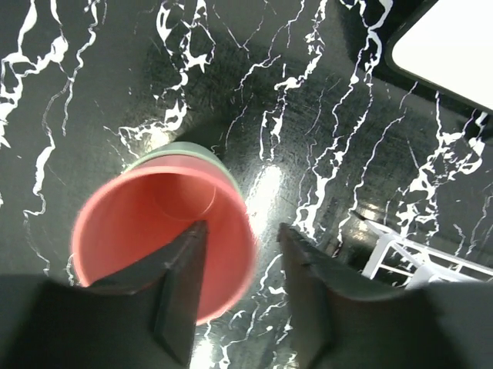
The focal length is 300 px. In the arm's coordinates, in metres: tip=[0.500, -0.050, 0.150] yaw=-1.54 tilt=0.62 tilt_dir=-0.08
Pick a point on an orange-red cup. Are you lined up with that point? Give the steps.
Orange-red cup: at (149, 204)
Where the gripper would land if lowered straight down: (233, 172)
Gap right in the picture: about -0.064 m
Gap up in the picture: about -0.014 m
Picture right, in the arm's axes = (cos(yaw), sin(yaw)) = (cos(-1.54), sin(-1.54)) = (0.031, -1.000)
Picture up, in the arm's axes = (-sin(yaw), cos(yaw)) = (1.000, 0.031)
Move = gap right * picture right + gap up * picture up = -0.064 * (0.031, -1.000) + (-0.014) * (1.000, 0.031) = (-0.016, 0.064) m
Target = tip + move = (0.500, -0.050) + (-0.016, 0.064) = (0.484, 0.014) m
Distance to move = sqrt((-0.016)^2 + 0.064^2) = 0.066 m
Lined up (within 0.02 m)? 0.066 >= 0.02, so no
